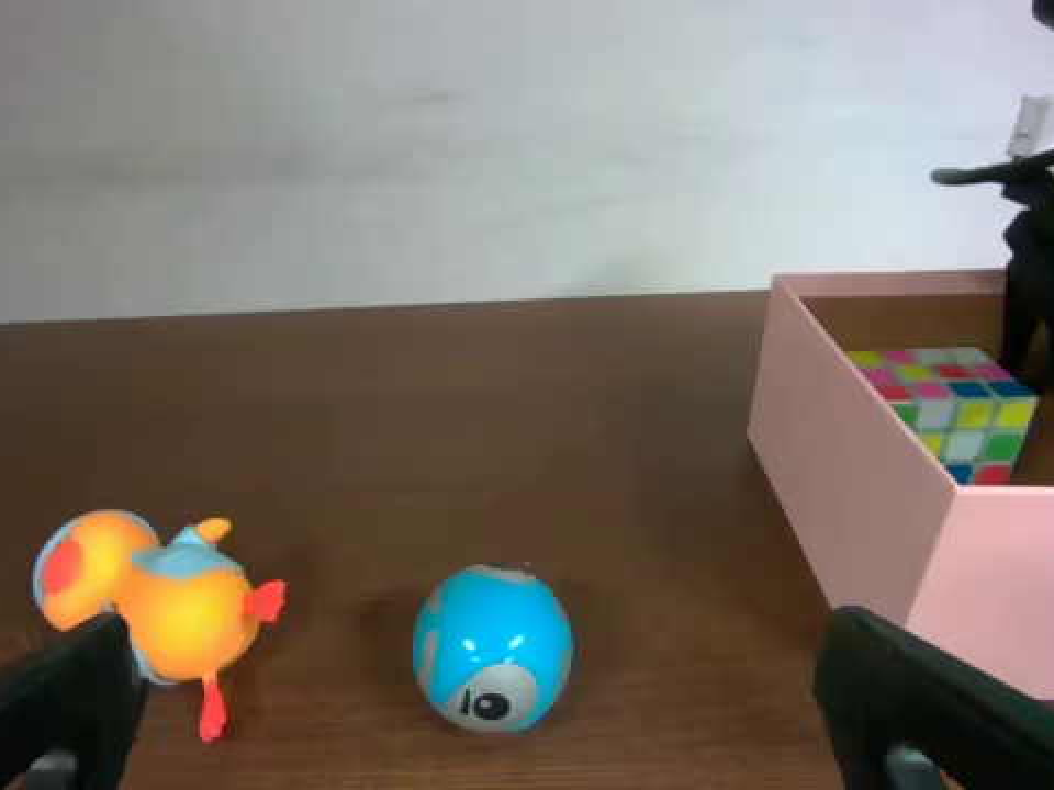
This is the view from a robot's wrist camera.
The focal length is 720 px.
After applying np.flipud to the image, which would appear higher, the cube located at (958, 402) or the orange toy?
the orange toy

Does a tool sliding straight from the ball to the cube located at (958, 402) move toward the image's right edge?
yes

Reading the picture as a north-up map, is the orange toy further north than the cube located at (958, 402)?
no

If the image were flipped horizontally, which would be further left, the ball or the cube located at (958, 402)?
the cube

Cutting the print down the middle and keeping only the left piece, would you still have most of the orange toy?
yes

